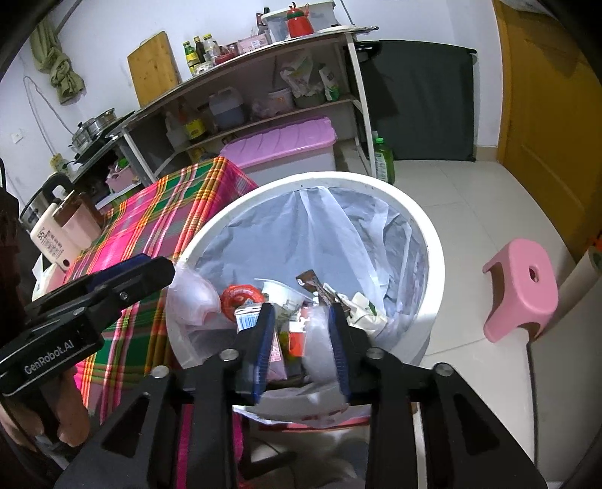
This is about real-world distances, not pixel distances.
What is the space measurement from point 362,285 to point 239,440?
0.248m

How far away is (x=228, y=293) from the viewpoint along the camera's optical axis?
0.741ft

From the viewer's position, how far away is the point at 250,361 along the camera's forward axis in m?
0.076

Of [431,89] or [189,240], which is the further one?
[431,89]

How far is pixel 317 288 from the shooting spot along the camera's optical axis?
0.273 metres

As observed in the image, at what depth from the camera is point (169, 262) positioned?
0.125 meters

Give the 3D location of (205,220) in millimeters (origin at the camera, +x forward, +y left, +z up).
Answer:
(294, 126, 45)

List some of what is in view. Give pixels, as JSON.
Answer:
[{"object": "collected trash", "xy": [271, 297]}]

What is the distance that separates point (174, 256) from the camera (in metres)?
0.242

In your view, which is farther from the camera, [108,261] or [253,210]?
[108,261]

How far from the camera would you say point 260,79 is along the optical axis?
0.945m

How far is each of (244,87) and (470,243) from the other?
1.261 metres

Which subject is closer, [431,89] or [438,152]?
[431,89]

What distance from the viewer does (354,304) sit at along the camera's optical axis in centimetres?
24.4

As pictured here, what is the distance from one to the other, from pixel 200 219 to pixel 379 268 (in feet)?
0.772

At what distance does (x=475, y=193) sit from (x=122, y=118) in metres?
1.850

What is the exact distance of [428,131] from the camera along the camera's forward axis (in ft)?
3.089

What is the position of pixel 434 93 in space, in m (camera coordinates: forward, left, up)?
(0.779, -0.658, 0.777)
